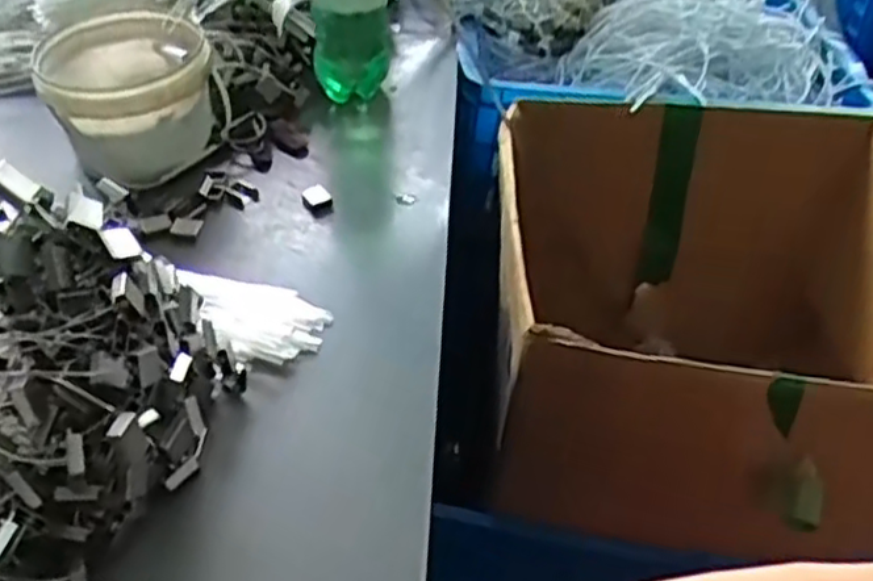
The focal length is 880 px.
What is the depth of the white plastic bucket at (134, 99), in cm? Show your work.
Edges: (31, 79), (209, 79)
True span ≈ 23.6 cm
Span in the image = 209 - 31 = 178 px
Distance = focal length * true span / span in the image = 880 * 23.6 / 178 = 116.7 cm
